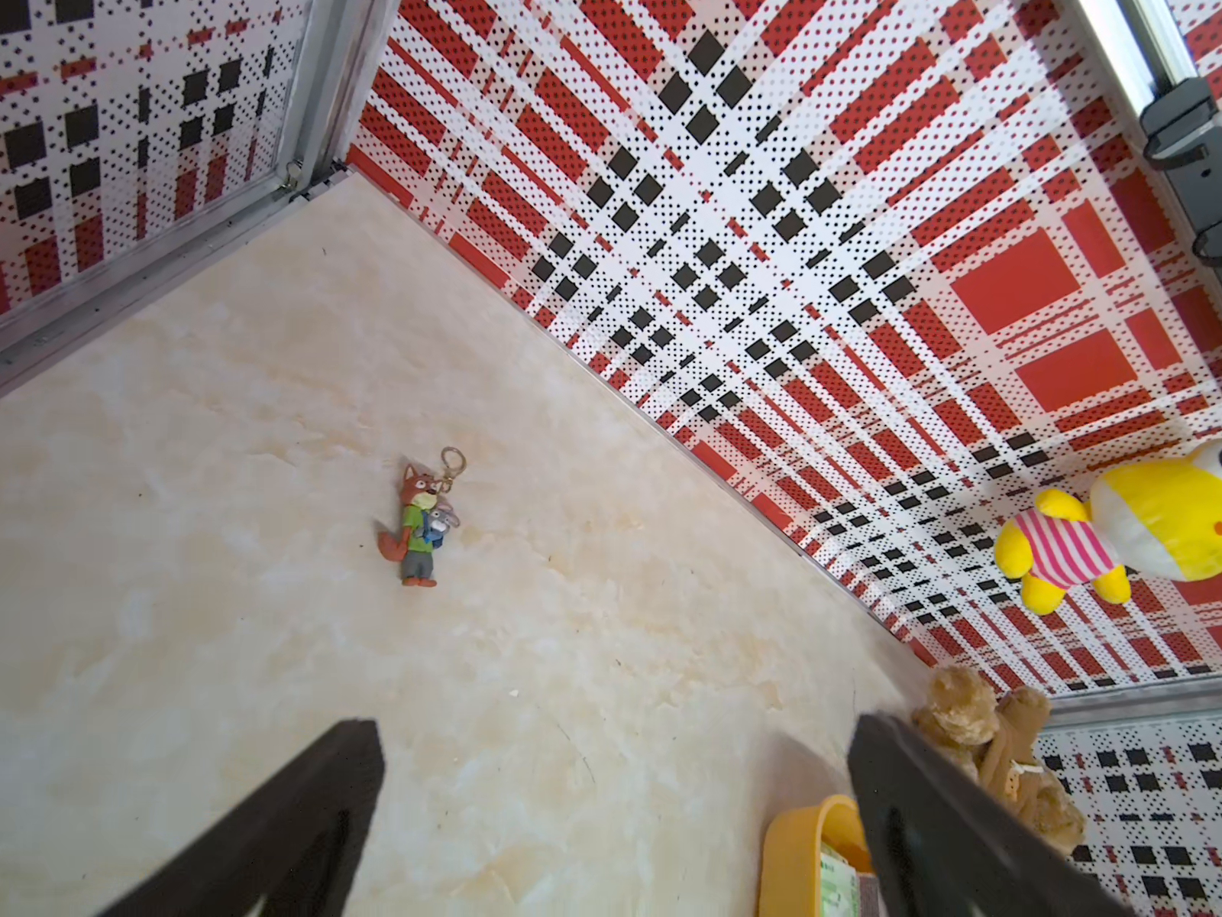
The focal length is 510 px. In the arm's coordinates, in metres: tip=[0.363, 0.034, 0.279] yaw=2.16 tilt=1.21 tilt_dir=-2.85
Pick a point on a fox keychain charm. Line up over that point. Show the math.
Fox keychain charm: pixel (421, 523)
Spot straight below the gripper: (287, 819)
Offset right in the image: about 0.026 m
Offset up in the image: about 0.159 m
Image right, in the arm's axes = (cos(yaw), sin(yaw)) = (cos(2.16), sin(2.16)) = (-0.556, 0.831)
Image up, in the arm's axes = (-sin(yaw), cos(yaw)) = (-0.831, -0.556)
Move = offset right * image right + offset up * image up = 0.026 * (-0.556, 0.831) + 0.159 * (-0.831, -0.556) = (-0.147, -0.067) m
New position = tip + move = (0.363, 0.034) + (-0.147, -0.067) = (0.216, -0.033) m
Distance to move = sqrt((-0.147)^2 + (-0.067)^2) = 0.162 m
Lined up before the move (within 0.02 m)? 0.162 >= 0.02, so no
